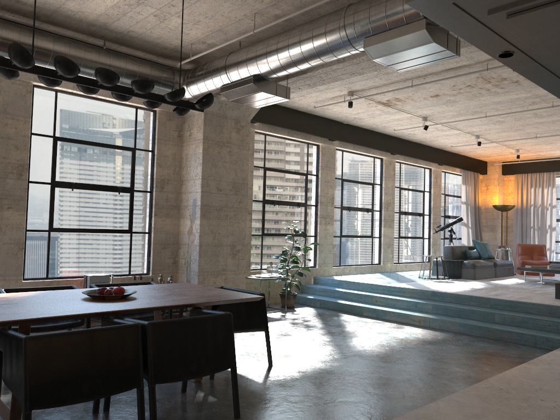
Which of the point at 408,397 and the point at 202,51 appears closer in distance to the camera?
the point at 408,397

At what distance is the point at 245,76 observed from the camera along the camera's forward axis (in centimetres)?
594

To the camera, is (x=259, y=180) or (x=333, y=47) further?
(x=259, y=180)

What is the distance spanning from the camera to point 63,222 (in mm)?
6526

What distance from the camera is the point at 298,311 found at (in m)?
8.21

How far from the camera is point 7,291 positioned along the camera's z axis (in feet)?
15.0

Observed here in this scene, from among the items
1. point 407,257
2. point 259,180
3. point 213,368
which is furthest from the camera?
point 407,257

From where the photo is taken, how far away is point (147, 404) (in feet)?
12.2

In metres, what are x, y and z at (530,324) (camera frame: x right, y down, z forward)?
(3.31, 1.52, 6.42)

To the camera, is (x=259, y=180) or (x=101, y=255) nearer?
(x=101, y=255)

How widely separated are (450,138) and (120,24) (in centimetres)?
816

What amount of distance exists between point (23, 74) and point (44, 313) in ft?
13.3

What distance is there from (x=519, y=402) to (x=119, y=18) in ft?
19.1

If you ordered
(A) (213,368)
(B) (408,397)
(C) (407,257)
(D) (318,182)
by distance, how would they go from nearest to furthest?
(A) (213,368) < (B) (408,397) < (D) (318,182) < (C) (407,257)

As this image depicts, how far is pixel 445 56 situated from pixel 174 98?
255cm

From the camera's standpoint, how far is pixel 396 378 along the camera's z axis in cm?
458

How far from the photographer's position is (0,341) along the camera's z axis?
2.98 m

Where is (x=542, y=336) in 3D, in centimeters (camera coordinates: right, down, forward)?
(324, 156, 600)

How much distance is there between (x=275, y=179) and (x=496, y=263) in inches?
213

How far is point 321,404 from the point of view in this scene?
3.82 meters

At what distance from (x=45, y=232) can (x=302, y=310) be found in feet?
13.9

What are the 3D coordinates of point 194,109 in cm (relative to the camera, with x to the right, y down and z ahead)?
(-82, -97, 467)

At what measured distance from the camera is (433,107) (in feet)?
28.6
